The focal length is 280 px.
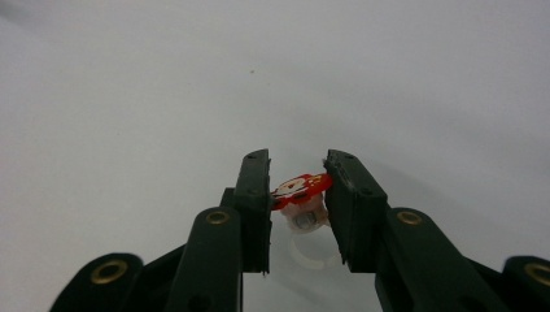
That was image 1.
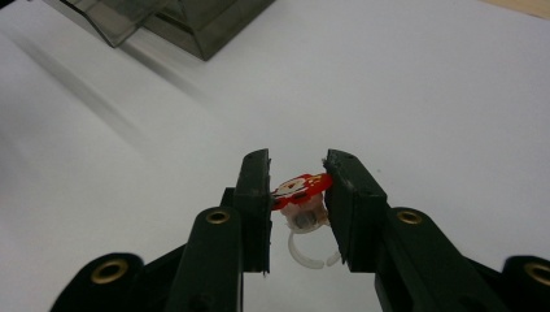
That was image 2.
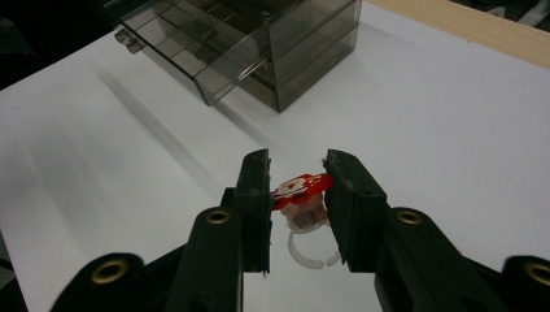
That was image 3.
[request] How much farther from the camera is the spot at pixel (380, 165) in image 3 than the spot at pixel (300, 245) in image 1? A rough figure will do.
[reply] 0.12 meters
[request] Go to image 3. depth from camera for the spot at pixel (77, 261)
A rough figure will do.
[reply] ~0.24 meters
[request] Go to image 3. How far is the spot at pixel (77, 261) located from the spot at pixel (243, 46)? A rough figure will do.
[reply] ~0.23 meters
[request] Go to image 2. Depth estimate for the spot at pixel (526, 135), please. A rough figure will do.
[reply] ~0.21 meters
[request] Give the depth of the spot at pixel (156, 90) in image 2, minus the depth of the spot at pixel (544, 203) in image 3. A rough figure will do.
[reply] 0.06 meters
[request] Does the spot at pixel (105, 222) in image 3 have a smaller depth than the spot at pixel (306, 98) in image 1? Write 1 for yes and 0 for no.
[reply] 0
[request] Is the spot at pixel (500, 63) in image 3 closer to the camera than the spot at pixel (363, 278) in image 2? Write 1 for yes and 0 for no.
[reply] 0
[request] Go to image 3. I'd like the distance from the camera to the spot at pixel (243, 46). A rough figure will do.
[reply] ~0.22 meters
